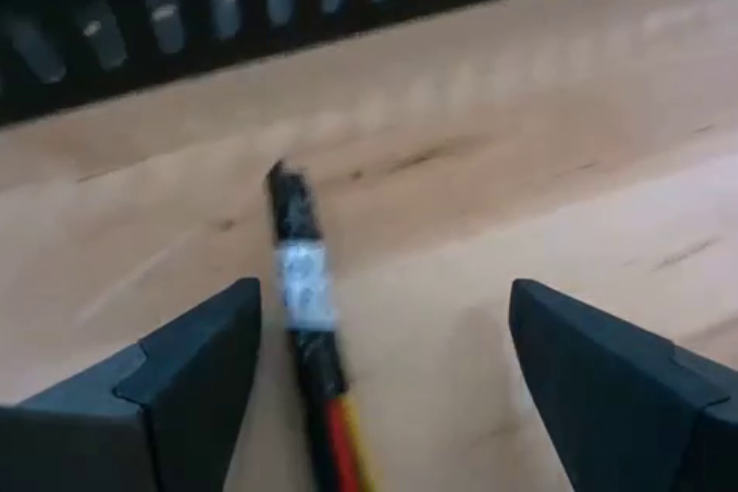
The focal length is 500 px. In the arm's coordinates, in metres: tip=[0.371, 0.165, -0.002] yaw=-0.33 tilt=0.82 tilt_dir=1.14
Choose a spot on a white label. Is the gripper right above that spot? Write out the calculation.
White label: at (300, 259)
Going straight down, the gripper lands at: (373, 321)
Offset right in the picture ≈ -0.018 m
Offset up in the picture ≈ 0.012 m
Picture right, in the arm's axes = (cos(yaw), sin(yaw)) = (cos(-0.33), sin(-0.33)) = (0.946, -0.324)
Picture up, in the arm's axes = (-sin(yaw), cos(yaw)) = (0.324, 0.946)
Move = offset right × picture right + offset up × picture up = -0.018 × (0.946, -0.324) + 0.012 × (0.324, 0.946) = (-0.013, 0.017) m
Target = tip + move = (0.371, 0.165) + (-0.013, 0.017) = (0.358, 0.182) m
Length of the move = √((-0.013)² + 0.017²) = 0.021 m
Lined up (within 0.02 m)? 0.021 ≥ 0.02, so no
